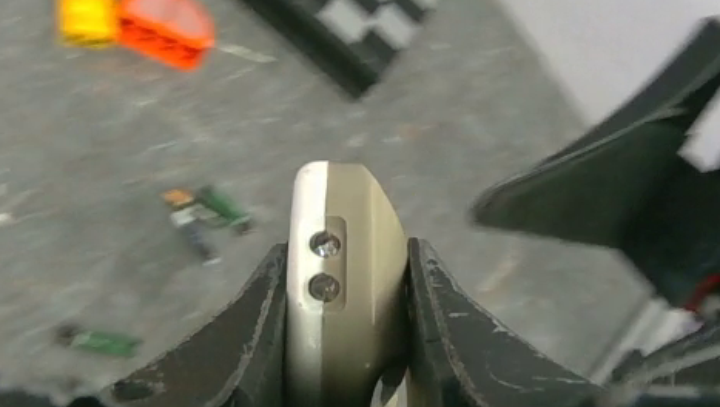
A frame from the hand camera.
<question>Estimate the camera's range to the spot at (x=534, y=127). [cm]</question>
<answer>The spot at (x=534, y=127) has a depth from the camera of 69.3 centimetres.</answer>
<question>Tell me how far into the scene the spot at (x=685, y=235) sits, measured from the camera. [cm]</question>
<answer>Along the camera's viewing axis, the spot at (x=685, y=235) is 25.3 centimetres out.</answer>
<question>Distance from camera: which is greater, the spot at (x=278, y=219) or the spot at (x=617, y=332)?</question>
<answer>Of the two, the spot at (x=278, y=219) and the spot at (x=617, y=332), the farther is the spot at (x=617, y=332).</answer>
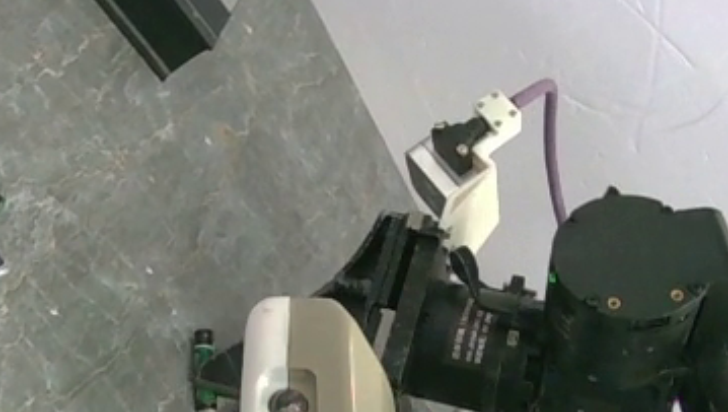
<question>Estimate the camera's range to the spot at (x=9, y=285). [cm]</question>
<answer>The spot at (x=9, y=285) has a depth from the camera of 34.7 centimetres.</answer>
<question>Tell me how far into the scene the spot at (x=183, y=179) sits, measured from the camera. [cm]</question>
<answer>Along the camera's viewing axis, the spot at (x=183, y=179) is 48.9 centimetres out.</answer>
<question>Distance from camera: which is greater, the spot at (x=430, y=337) or the spot at (x=641, y=86)?</question>
<answer>Of the two, the spot at (x=430, y=337) and the spot at (x=641, y=86), the farther is the spot at (x=641, y=86).</answer>
